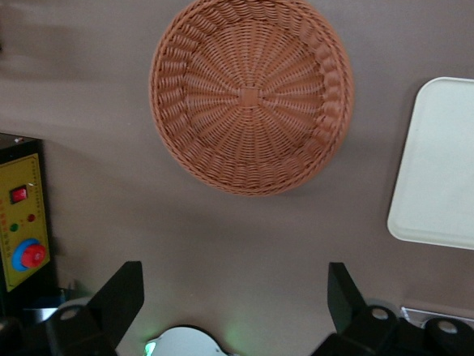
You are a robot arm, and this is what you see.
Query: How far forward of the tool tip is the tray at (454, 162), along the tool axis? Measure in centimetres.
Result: 32.2 centimetres more.
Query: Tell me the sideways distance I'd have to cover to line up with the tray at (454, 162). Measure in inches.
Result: Maybe 12.3 inches to the right.
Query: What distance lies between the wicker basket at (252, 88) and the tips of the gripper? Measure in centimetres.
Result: The wicker basket at (252, 88) is 35.5 centimetres away.
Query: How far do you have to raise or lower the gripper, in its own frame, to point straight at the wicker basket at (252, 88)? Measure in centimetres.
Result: Go 11.5 centimetres up.
